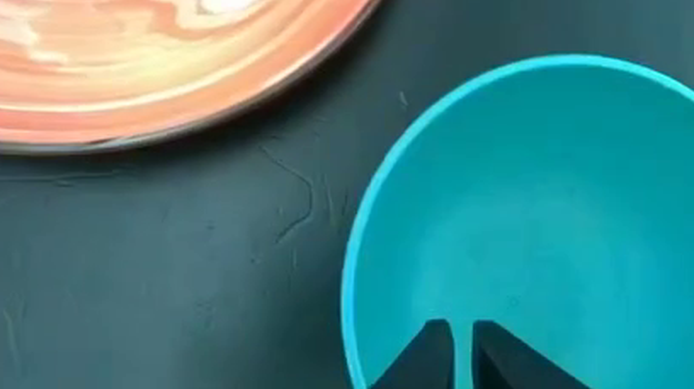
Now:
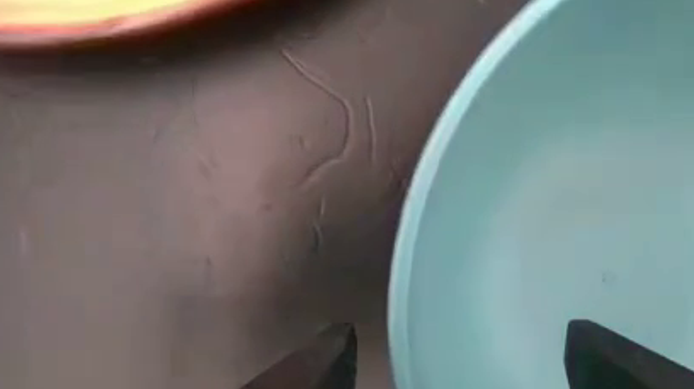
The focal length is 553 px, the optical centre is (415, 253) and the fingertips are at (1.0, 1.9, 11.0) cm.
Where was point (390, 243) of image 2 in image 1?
[339, 281]
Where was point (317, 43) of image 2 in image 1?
[285, 140]
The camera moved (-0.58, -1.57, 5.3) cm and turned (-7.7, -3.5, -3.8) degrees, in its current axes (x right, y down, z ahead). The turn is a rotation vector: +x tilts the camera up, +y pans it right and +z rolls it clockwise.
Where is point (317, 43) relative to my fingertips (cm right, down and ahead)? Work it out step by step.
In image 1: (285, 140)
Lens distortion: small
With the camera's turn undone = (285, 140) rotated by (7.7, 3.5, 3.8) degrees = (326, 54)
Shift in y = 54 - 43 = 11 px
Pixels from centre = 54 - 253 = -199 px
Depth = (focal length × move down - pixels from centre × move ahead) / shift = (553 × (-1.57) - (-199) × 5.3) / 11 = (-868.21 - (-1054.7)) / 11 = 186.49 / 11 = 17.0 cm
Right of the camera = (x - centre x) × depth / focal length = (317 - 415) × 17.0 / 553 = -3.0 cm
Down from the camera = (y - centre y) × depth / focal length = (43 - 253) × 17.0 / 553 = -6.5 cm
From the fingertips = (right, down, depth) - fingertips = (-3.0, -6.5, 17.0) - (1.0, 1.9, 11.0) = (-4.0, -8.4, 6.0) cm
Between the fingers? no
